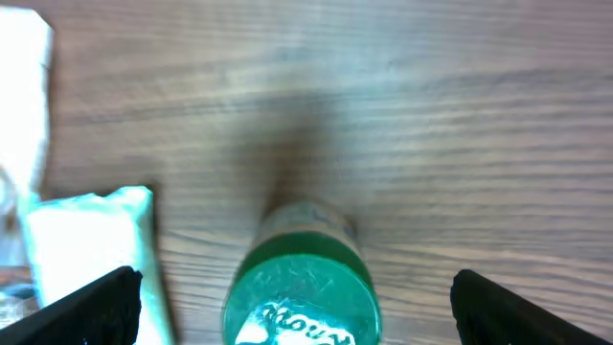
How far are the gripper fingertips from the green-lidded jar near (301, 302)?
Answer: Approximately 0.009 m.
